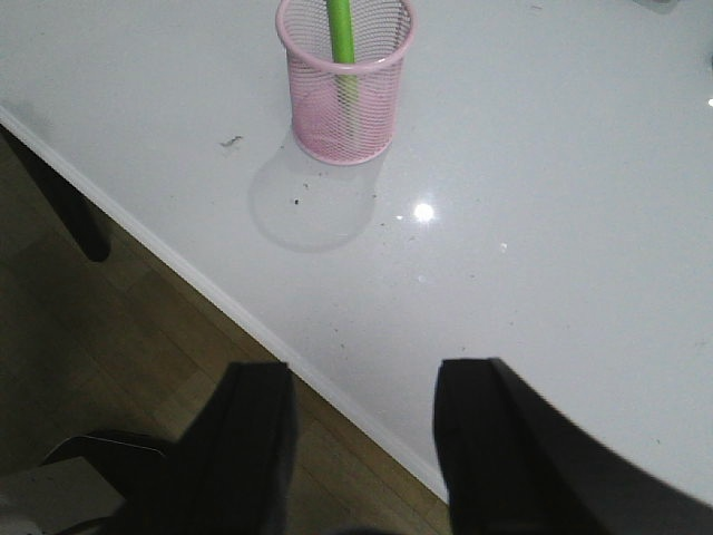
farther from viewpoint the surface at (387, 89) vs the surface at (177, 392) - The surface at (177, 392).
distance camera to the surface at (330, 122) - 38 centimetres.
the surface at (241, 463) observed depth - 8 centimetres.
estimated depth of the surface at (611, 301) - 37 centimetres.
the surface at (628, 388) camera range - 34 centimetres.
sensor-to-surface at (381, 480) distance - 101 centimetres.
